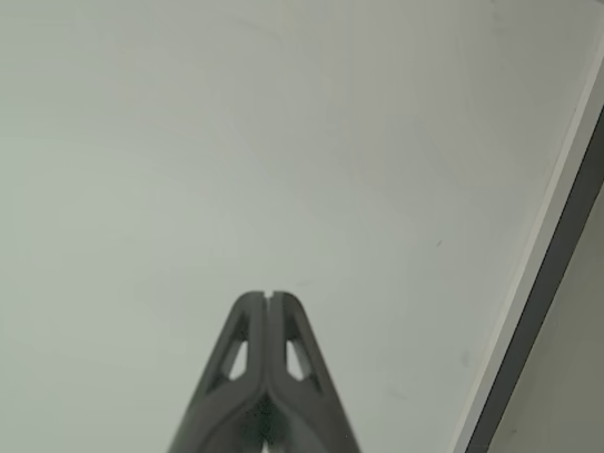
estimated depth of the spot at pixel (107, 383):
0.79 meters
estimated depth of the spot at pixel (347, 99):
0.65 meters
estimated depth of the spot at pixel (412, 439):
0.91 meters
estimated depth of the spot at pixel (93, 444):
0.85 meters
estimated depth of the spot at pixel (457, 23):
0.62 meters
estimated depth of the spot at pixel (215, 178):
0.67 meters
